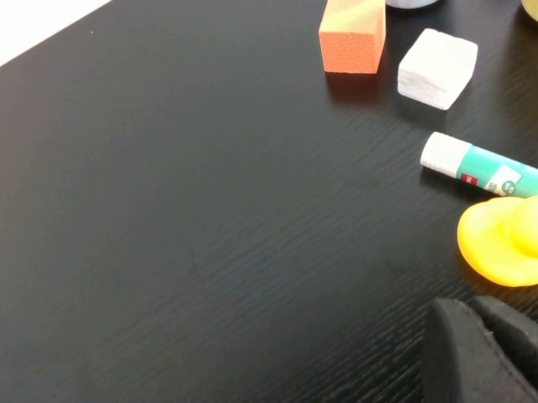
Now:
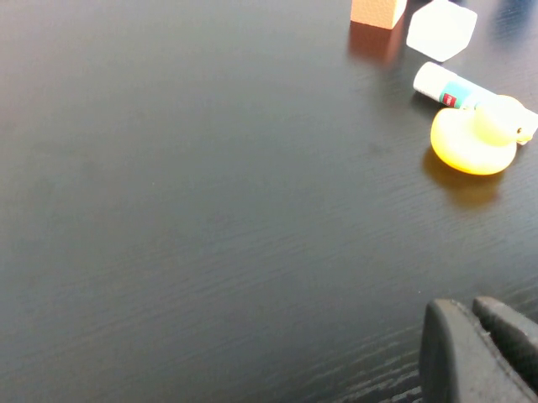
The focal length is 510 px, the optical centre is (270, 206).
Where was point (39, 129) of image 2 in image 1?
[23, 333]
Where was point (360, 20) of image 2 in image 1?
[336, 70]
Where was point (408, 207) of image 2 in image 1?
hidden
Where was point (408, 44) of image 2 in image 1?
[400, 91]
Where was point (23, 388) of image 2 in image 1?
out of view
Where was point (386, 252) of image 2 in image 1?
out of view
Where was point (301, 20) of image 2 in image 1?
[269, 87]
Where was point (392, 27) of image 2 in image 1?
[375, 71]
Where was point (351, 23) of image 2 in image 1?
[327, 74]
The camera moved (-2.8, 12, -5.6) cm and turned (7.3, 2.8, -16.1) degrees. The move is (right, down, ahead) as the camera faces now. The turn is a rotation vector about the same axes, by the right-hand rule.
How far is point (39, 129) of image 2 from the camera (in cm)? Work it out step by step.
Same point in image 1: (23, 333)
Lens distortion: small
Corrected for the turn = (23, 333) rotated by (-7.3, -2.8, 16.1) degrees = (-54, 325)
Disparity in y = 325 - 129 = 196 px
Pixels from centre = 325 - 206 = 119 px
Depth = (focal length · move down - pixels from centre · move ahead) / disparity = (510 · 12 - 119 · (-5.6)) / 196 = (6120 - (-666.4)) / 196 = 6786.4 / 196 = 34.6 cm
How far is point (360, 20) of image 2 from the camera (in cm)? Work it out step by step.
Same point in image 1: (336, 70)
Lens distortion: small
Corrected for the turn = (336, 70) rotated by (-7.3, -2.8, 16.1) degrees = (335, 157)
Disparity in y = 157 - 20 = 137 px
Pixels from centre = 157 - 206 = -49 px
Depth = (focal length · move down - pixels from centre · move ahead) / disparity = (510 · 12 - (-49) · (-5.6)) / 137 = (6120 - 274.4) / 137 = 5845.6 / 137 = 42.7 cm
